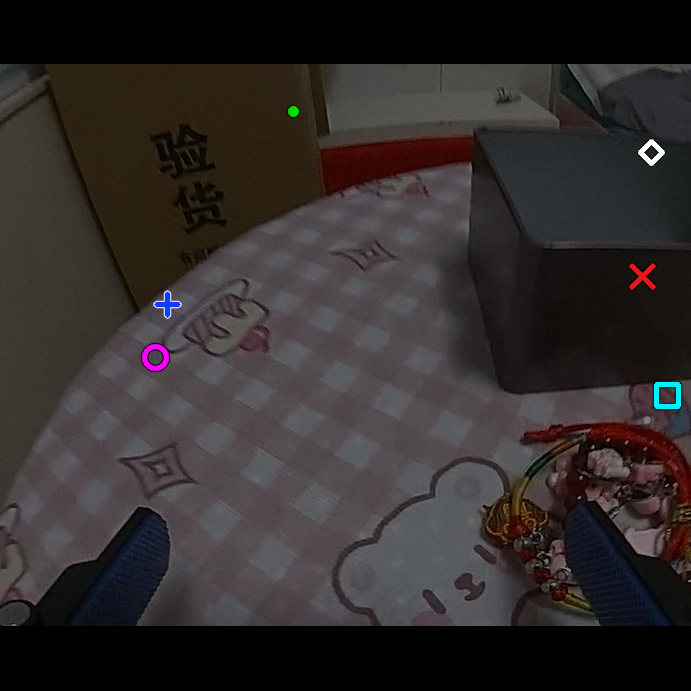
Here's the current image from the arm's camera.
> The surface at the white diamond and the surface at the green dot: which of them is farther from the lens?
The surface at the green dot
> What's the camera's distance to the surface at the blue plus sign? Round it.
24 cm
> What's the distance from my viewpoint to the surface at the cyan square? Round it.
17 cm
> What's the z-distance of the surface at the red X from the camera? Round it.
13 cm
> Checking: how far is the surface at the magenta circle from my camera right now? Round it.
21 cm
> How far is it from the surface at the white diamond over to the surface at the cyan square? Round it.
12 cm
